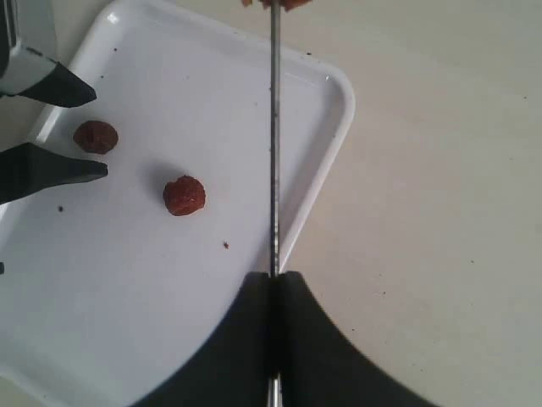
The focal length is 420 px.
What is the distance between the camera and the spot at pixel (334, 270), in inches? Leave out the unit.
9.8

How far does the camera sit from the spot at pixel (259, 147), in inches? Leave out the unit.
10.6

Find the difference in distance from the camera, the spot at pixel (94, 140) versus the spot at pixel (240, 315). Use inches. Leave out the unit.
7.0

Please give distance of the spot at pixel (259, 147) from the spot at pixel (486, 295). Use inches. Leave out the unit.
6.2

